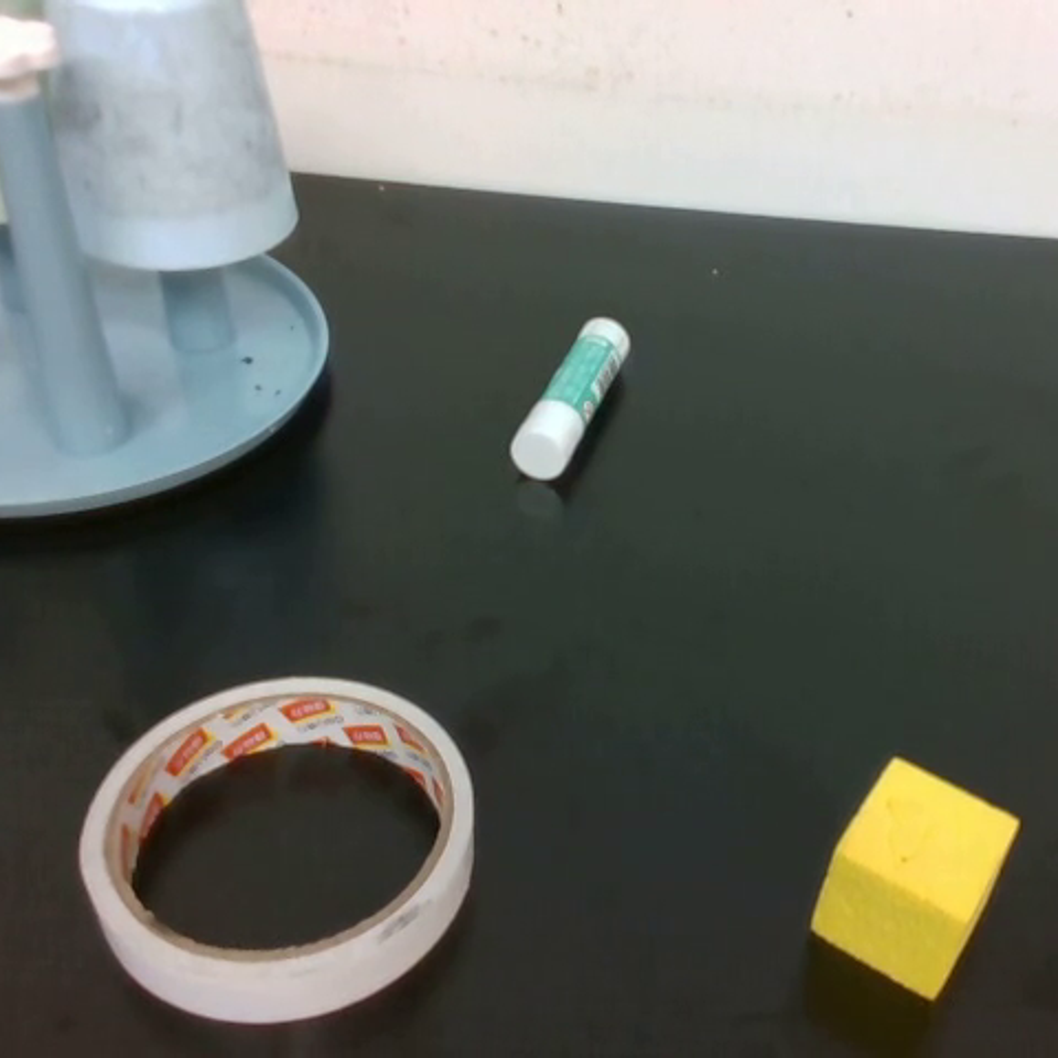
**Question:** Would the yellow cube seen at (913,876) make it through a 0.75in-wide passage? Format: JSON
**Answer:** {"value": false}

